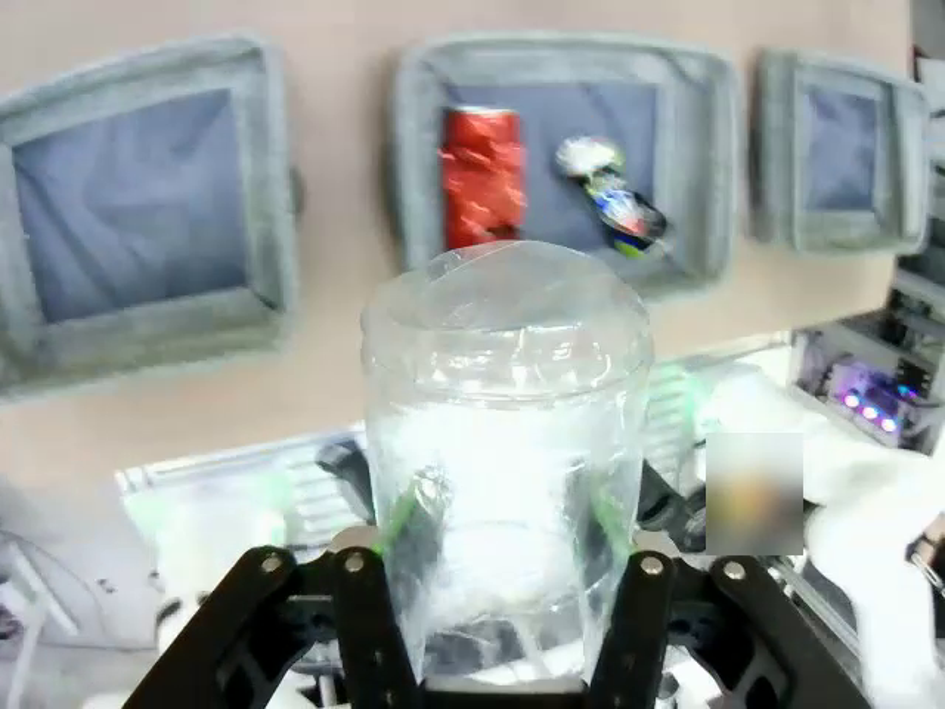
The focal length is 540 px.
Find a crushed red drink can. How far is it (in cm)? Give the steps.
Pixel: (480, 154)
Edge pixels: (443, 178), (521, 174)
Size in the image = sqrt((521 - 443)^2 + (178 - 174)^2) = 78 px
Actual size ≈ 6.0 cm
Distance = focal length * actual size / size in the image = 540 * 6.0 / 78 = 41.5 cm
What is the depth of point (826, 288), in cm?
61.1
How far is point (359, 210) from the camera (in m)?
0.414
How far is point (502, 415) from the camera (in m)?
0.090
